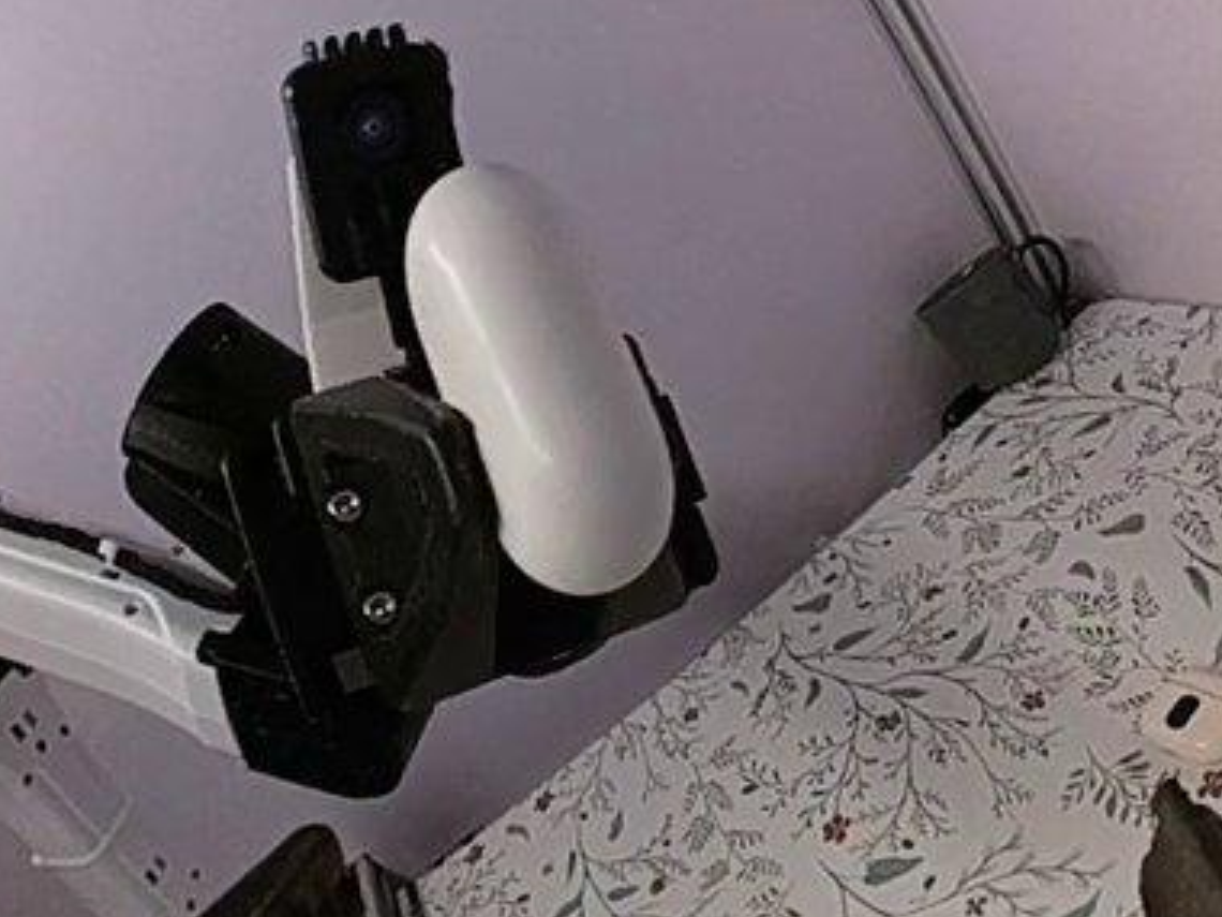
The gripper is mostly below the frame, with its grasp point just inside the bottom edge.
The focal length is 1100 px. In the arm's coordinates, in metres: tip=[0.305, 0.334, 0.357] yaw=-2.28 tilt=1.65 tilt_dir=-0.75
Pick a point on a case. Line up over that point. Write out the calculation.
Case: at (535, 378)
Going straight down, the gripper lands: below the image
Error right in the image ≈ -0.012 m
Error up in the image ≈ 0.066 m
Image right, in the arm's axes = (cos(yaw), sin(yaw)) = (cos(-2.28), sin(-2.28)) = (-0.651, -0.759)
Image up, in the arm's axes = (-sin(yaw), cos(yaw)) = (0.759, -0.651)
Move = error right × image right + error up × image up = -0.012 × (-0.651, -0.759) + 0.066 × (0.759, -0.651) = (0.058, -0.034) m
Goal = tip + move = (0.305, 0.334) + (0.058, -0.034) = (0.363, 0.300) m
Distance to move = √(0.058² + (-0.034)²) = 0.067 m
Lined up before moving (within 0.02 m)? 0.067 ≥ 0.02, so no
